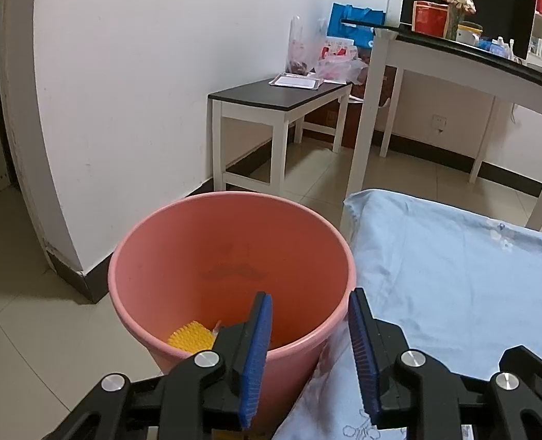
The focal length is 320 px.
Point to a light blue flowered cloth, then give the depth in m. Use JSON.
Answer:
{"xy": [489, 280], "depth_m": 0.308}

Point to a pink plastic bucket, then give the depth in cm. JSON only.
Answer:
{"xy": [185, 249], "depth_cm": 37.4}

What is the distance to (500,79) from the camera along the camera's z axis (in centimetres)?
59.9

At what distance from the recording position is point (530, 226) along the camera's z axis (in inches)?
29.40

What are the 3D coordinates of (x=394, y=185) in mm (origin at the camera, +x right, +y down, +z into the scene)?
(642, -179, 1565)

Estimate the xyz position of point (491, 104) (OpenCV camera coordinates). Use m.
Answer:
(1.322, -0.712, 1.500)

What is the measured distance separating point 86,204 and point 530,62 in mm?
2314

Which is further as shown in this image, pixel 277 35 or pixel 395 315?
pixel 277 35

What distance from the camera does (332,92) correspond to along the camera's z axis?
1.334 m

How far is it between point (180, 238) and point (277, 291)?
142 mm

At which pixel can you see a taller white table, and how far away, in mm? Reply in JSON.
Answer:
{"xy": [489, 69], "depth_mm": 600}

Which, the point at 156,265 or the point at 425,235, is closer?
the point at 156,265

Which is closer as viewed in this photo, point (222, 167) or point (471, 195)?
point (222, 167)

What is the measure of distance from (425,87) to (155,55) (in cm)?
158.8

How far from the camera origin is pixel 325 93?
49.85 inches

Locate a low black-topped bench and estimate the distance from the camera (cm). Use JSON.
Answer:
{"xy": [280, 97], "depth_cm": 109.4}

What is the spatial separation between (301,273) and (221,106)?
0.878 meters

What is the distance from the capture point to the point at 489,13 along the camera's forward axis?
3.519 ft

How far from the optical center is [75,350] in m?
0.694

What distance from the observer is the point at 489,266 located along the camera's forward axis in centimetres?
32.6

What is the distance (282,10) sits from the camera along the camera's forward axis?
4.239 ft
